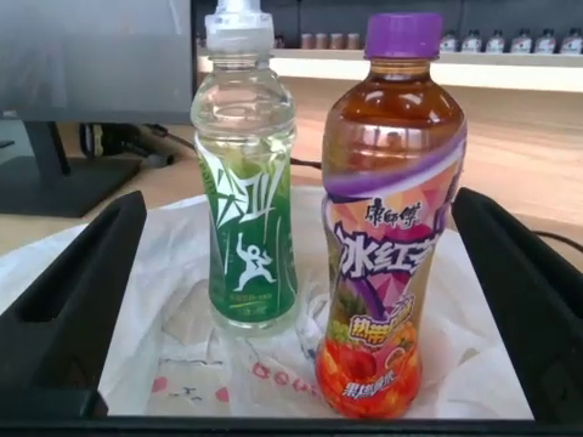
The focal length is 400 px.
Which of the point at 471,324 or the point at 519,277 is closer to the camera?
the point at 519,277

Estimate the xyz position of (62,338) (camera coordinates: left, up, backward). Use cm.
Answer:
(4.2, -2.2, -7.0)

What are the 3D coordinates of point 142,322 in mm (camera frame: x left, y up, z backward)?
(114, -79, -297)

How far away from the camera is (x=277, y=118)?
238mm

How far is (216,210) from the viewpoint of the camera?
26.7cm

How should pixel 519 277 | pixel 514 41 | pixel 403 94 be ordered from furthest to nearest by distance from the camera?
pixel 514 41 → pixel 403 94 → pixel 519 277

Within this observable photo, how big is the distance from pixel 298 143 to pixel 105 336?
506 millimetres

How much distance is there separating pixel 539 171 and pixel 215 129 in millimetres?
408

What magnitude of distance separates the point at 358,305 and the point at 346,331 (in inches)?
0.92

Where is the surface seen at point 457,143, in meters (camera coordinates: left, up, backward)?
(-0.069, 0.031, -0.168)

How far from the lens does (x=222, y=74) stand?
0.23 meters

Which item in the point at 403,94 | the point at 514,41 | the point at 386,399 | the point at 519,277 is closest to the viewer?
the point at 519,277

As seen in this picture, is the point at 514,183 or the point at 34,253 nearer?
the point at 34,253

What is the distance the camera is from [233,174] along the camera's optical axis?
0.804 ft

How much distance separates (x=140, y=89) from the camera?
47.9 cm

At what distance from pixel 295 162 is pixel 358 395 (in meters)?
0.38

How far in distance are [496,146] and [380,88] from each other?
36.6 centimetres

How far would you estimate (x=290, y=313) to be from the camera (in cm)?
31.5

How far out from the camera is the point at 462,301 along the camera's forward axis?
0.26m

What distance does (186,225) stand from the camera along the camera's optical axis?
317mm

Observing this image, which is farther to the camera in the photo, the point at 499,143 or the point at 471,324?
the point at 499,143

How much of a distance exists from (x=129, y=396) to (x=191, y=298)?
93 millimetres

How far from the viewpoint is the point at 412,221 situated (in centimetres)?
17.5
